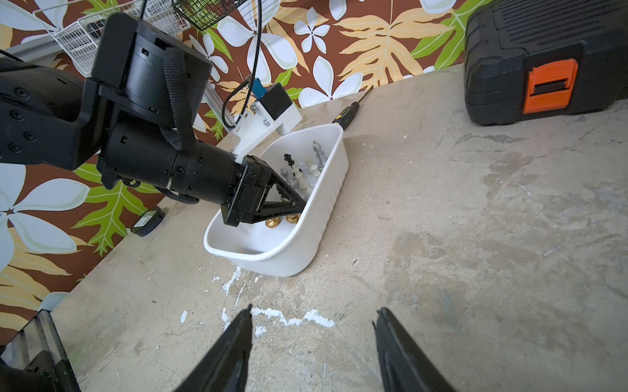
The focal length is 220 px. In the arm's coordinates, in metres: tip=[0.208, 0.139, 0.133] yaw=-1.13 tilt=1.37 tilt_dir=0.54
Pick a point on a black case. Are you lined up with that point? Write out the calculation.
Black case: pixel (522, 34)
Where the gripper would land if lowered vertically: below the picture
Gap right in the picture: about 0.262 m
Gap up in the picture: about 0.290 m
Picture right, in the arm's axes = (cos(yaw), sin(yaw)) = (cos(-1.13), sin(-1.13)) = (0.427, -0.904)
Picture up, in the arm's axes = (-sin(yaw), cos(yaw)) = (0.904, 0.427)
Move = gap right * picture right + gap up * picture up = 0.262 * (0.427, -0.904) + 0.290 * (0.904, 0.427) = (0.374, -0.113) m
Target = tip + move = (0.208, 0.139) + (0.374, -0.113) = (0.582, 0.026) m
Length of the move = sqrt(0.374^2 + (-0.113)^2) = 0.391 m
Lined up (within 0.02 m)? 0.391 >= 0.02, so no
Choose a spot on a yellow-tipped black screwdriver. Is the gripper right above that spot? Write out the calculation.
Yellow-tipped black screwdriver: pixel (345, 117)
Where the gripper would land if lowered vertically: below the picture
Gap right in the picture: about 0.025 m
Gap up in the picture: about 0.415 m
Picture right, in the arm's axes = (cos(yaw), sin(yaw)) = (cos(-1.13), sin(-1.13)) = (0.427, -0.904)
Picture up, in the arm's axes = (-sin(yaw), cos(yaw)) = (0.904, 0.427)
Move = gap right * picture right + gap up * picture up = 0.025 * (0.427, -0.904) + 0.415 * (0.904, 0.427) = (0.386, 0.155) m
Target = tip + move = (0.208, 0.139) + (0.386, 0.155) = (0.594, 0.294) m
Length of the move = sqrt(0.386^2 + 0.155^2) = 0.416 m
Lined up (within 0.02 m)? 0.416 >= 0.02, so no
